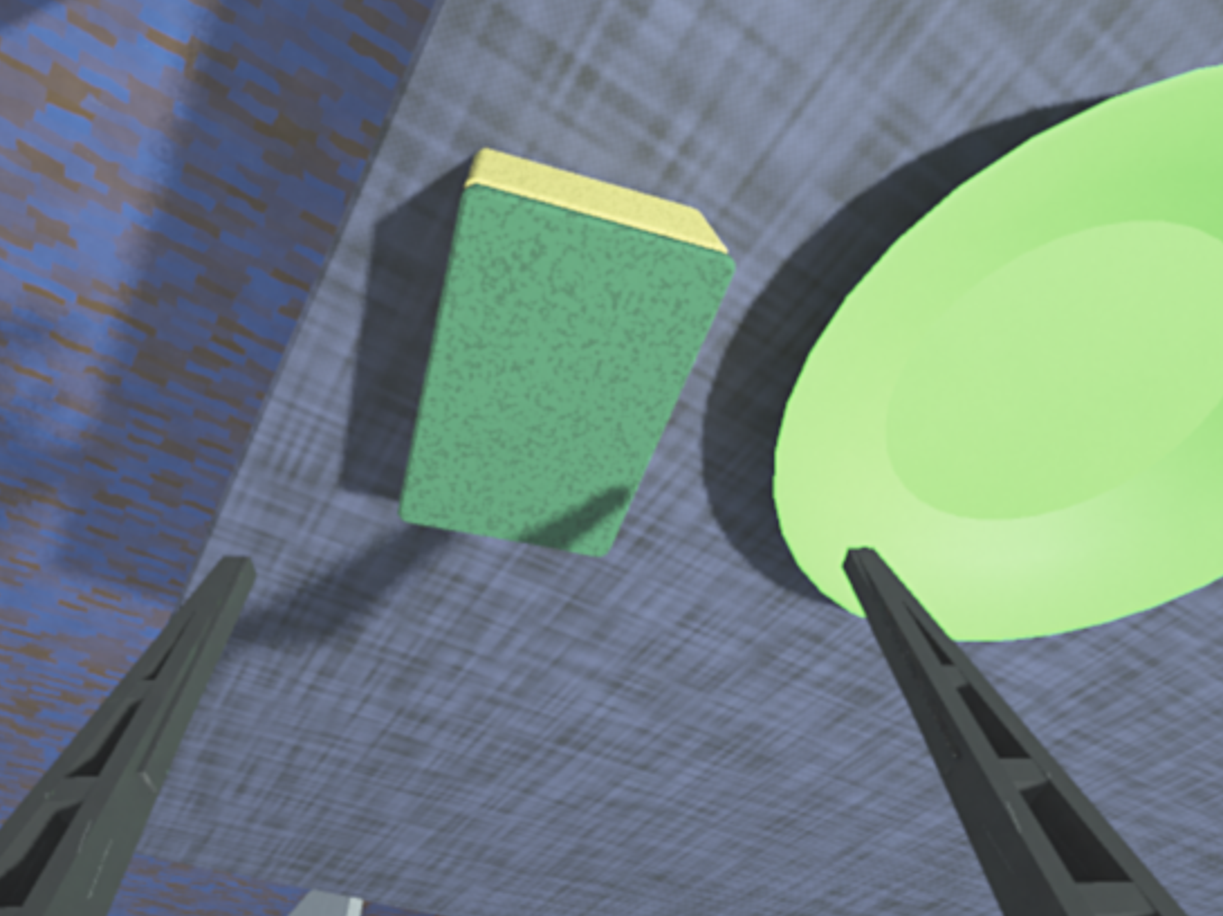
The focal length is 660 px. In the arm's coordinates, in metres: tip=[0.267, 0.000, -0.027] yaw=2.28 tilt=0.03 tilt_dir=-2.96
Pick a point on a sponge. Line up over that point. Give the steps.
Sponge: at (557, 353)
Where the gripper would land: (546, 411)
Error right in the image ~ 0.002 m
Error up in the image ~ 0.016 m
Image right, in the arm's axes = (cos(yaw), sin(yaw)) = (cos(2.28), sin(2.28)) = (-0.651, 0.759)
Image up, in the arm's axes = (-sin(yaw), cos(yaw)) = (-0.759, -0.651)
Move = error right * image right + error up * image up = 0.002 * (-0.651, 0.759) + 0.016 * (-0.759, -0.651) = (-0.013, -0.009) m
Target = tip + move = (0.267, 0.000) + (-0.013, -0.009) = (0.254, -0.009) m
Distance to move = sqrt((-0.013)**2 + (-0.009)**2) = 0.016 m
Already lined up (within 0.02 m)? 0.016 < 0.02, so yes
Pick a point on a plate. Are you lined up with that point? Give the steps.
Plate: at (1060, 373)
Where the gripper would land: (546, 411)
Error right in the image ~ 0.155 m
Error up in the image ~ -0.012 m (measured in the arm's xy plane; from this camera angle, the point appears above the landing spot)
Image right, in the arm's axes = (cos(yaw), sin(yaw)) = (cos(2.28), sin(2.28)) = (-0.651, 0.759)
Image up, in the arm's axes = (-sin(yaw), cos(yaw)) = (-0.759, -0.651)
Move = error right * image right + error up * image up = 0.155 * (-0.651, 0.759) + (-0.012) * (-0.759, -0.651) = (-0.092, 0.125) m
Target = tip + move = (0.267, 0.000) + (-0.092, 0.125) = (0.175, 0.125) m
Distance to move = sqrt((-0.092)**2 + 0.125**2) = 0.155 m
Lined up (within 0.02 m)? 0.155 >= 0.02, so no
